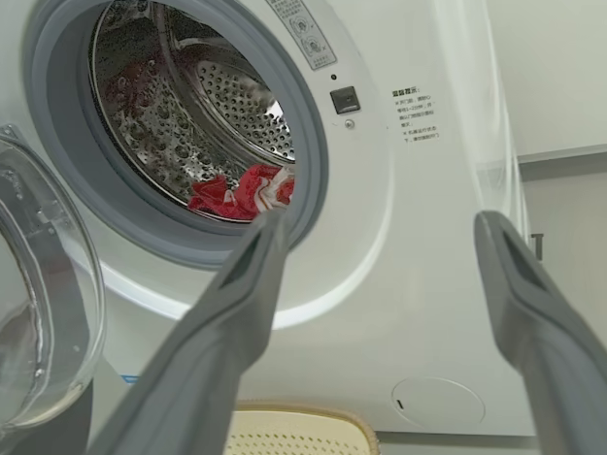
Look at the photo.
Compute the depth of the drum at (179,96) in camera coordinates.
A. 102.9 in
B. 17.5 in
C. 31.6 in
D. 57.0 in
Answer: C. 31.6 in
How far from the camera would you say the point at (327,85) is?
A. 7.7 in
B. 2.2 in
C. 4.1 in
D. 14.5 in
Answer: D. 14.5 in
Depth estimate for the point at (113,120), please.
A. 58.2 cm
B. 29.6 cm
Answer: A. 58.2 cm
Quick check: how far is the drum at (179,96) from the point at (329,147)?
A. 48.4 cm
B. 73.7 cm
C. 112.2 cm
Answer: A. 48.4 cm
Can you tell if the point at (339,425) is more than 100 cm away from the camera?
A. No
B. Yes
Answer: A. No
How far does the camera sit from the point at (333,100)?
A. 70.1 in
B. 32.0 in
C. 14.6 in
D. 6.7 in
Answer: C. 14.6 in
